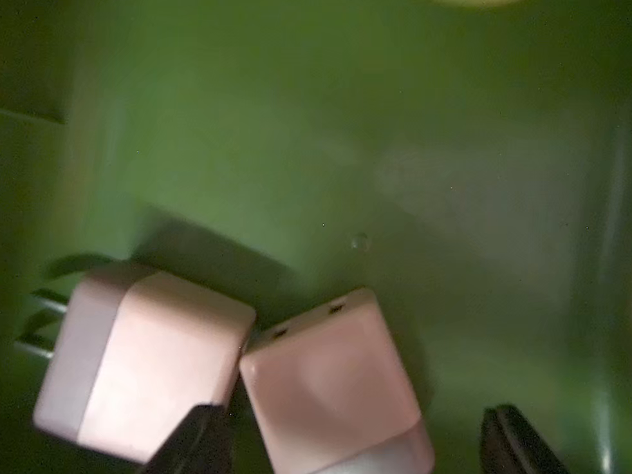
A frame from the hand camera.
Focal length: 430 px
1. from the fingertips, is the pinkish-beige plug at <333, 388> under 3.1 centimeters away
yes
